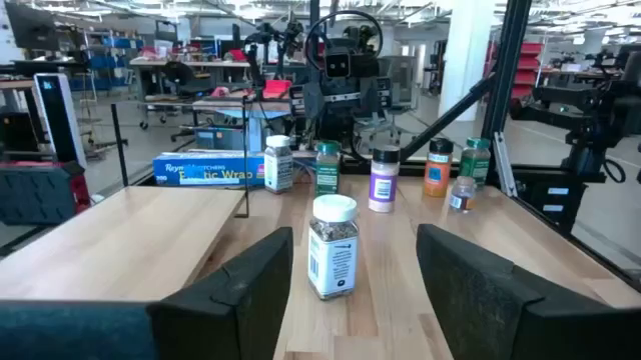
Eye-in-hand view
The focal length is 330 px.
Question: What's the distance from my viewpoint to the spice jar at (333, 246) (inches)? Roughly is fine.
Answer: 13 inches.

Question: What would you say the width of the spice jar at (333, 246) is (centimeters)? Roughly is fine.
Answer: 5 centimeters.

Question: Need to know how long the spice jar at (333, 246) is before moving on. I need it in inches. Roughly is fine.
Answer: 4 inches.

